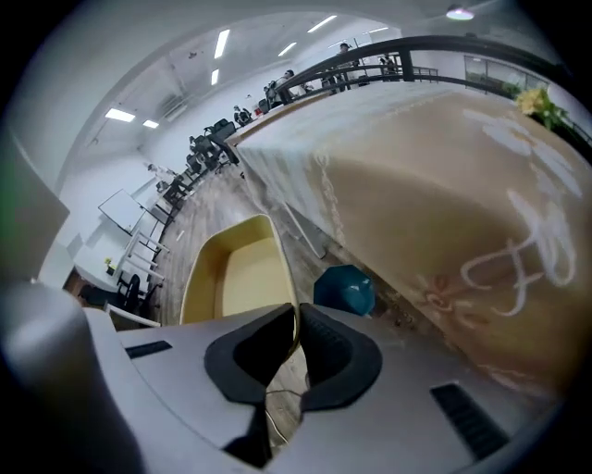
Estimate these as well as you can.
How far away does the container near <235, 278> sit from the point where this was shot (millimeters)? 166
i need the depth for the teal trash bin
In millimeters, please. 601
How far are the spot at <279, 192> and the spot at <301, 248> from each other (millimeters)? 729
